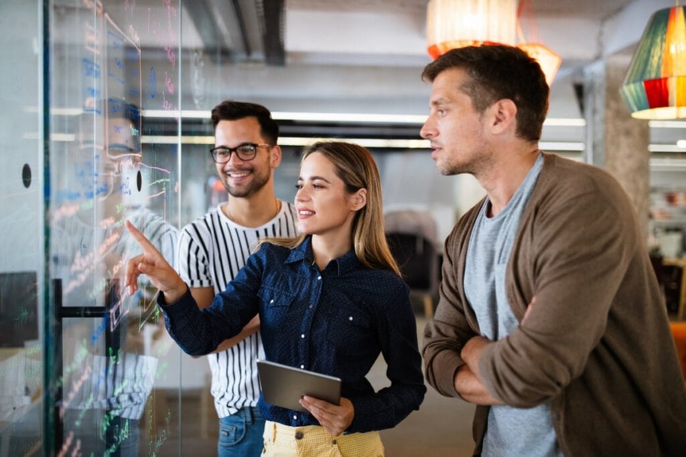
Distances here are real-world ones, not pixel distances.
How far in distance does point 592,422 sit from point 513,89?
30.6 inches

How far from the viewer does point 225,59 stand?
5.99m

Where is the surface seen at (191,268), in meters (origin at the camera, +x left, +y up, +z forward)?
(0.54, -0.14, 2.22)

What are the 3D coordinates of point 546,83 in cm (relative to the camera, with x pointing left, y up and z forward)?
(-51, 36, 156)

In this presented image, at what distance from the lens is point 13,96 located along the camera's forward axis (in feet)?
4.48

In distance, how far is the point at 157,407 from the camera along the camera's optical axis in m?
2.58

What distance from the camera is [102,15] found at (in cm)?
166

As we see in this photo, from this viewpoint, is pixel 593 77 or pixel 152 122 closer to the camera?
pixel 152 122

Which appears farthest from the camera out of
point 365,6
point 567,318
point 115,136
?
point 365,6

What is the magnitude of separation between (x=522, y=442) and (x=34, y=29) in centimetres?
144

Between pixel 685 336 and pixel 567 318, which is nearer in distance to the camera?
pixel 567 318

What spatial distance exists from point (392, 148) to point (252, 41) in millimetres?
1814

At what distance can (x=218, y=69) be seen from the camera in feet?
18.4

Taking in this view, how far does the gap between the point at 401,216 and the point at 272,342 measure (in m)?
5.09

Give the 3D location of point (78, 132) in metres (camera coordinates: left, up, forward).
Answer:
(0.63, 0.23, 1.49)

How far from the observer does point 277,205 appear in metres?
2.45

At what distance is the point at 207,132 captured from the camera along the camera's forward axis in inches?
195

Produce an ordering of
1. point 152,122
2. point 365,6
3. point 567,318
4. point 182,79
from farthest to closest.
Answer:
point 365,6 → point 182,79 → point 152,122 → point 567,318

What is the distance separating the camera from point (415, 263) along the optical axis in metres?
6.69

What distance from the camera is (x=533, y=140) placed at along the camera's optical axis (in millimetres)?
1533

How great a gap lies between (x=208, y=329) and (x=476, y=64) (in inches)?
38.9

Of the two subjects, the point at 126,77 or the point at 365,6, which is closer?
the point at 126,77

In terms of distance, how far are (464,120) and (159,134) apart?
1398 mm
